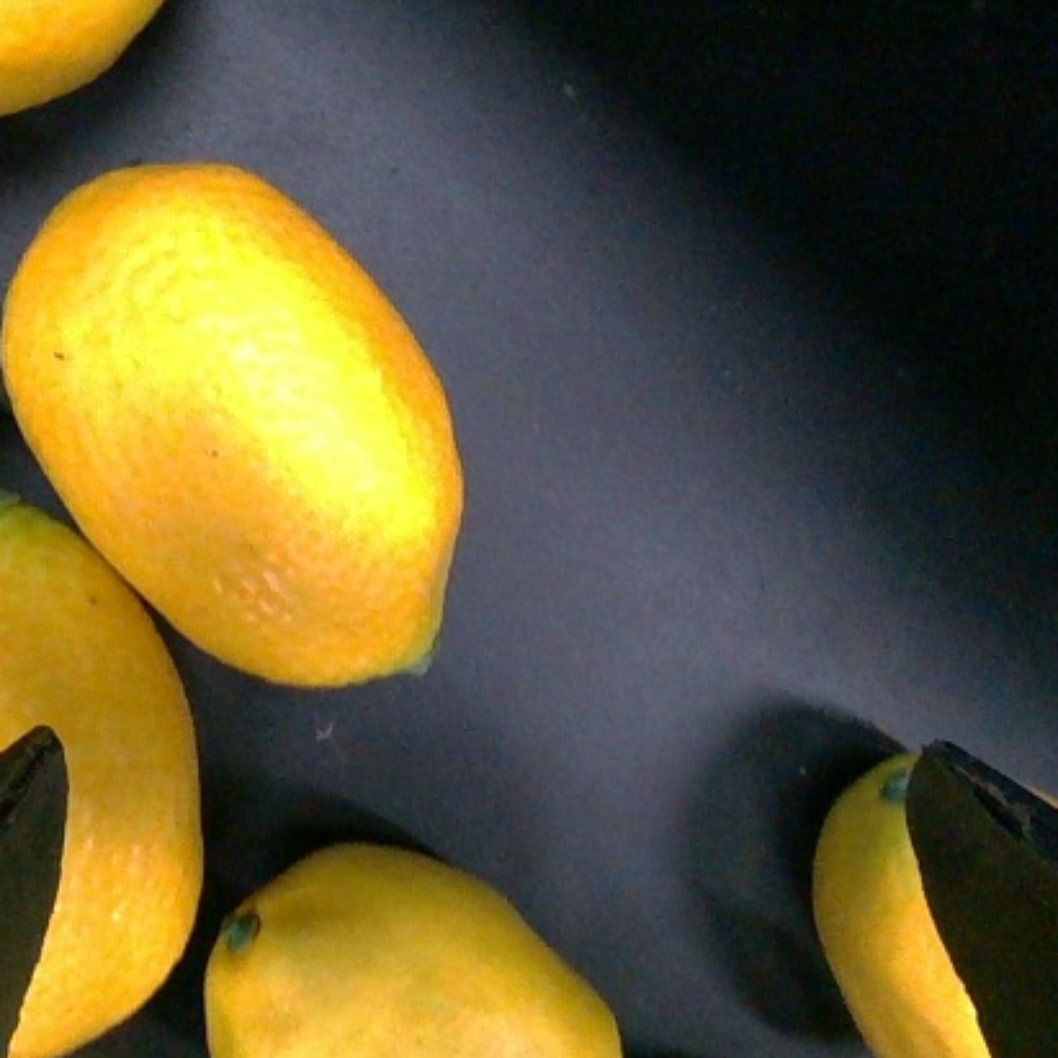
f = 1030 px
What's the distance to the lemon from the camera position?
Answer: 4.8 inches
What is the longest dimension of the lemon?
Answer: 3.0 inches
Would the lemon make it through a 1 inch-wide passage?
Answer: Nope
